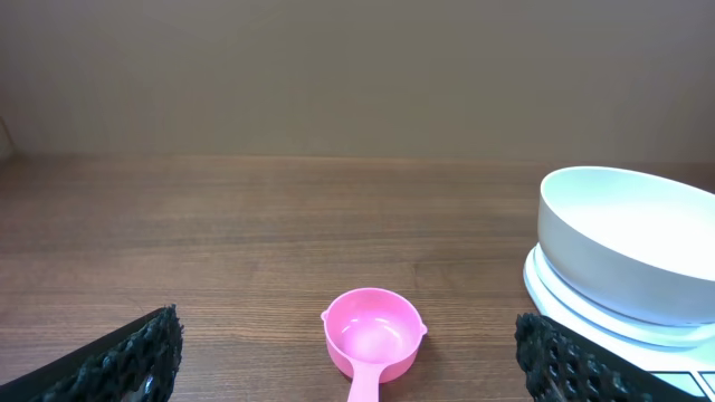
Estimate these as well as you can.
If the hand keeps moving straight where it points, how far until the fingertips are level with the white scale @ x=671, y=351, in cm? 12.2 centimetres more.
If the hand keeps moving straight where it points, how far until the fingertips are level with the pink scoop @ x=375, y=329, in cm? 15.3 centimetres more.
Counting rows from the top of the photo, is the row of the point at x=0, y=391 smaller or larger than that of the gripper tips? The row number is larger for the point at x=0, y=391.
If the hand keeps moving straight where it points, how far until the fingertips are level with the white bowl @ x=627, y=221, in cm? 24.3 centimetres more.
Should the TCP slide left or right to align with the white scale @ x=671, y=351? right
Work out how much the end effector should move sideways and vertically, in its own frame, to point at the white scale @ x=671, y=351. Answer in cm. Shift 23.6 centimetres right and 14.6 centimetres down.
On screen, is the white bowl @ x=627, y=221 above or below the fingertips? The white bowl @ x=627, y=221 appears above the fingertips in the picture.
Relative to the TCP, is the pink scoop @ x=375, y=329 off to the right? Yes
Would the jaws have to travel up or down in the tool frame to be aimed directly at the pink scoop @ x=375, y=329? Move the gripper down.
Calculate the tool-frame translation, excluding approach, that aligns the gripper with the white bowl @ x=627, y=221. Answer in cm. It's 26.8 centimetres right and 10.2 centimetres down in the gripper's frame.
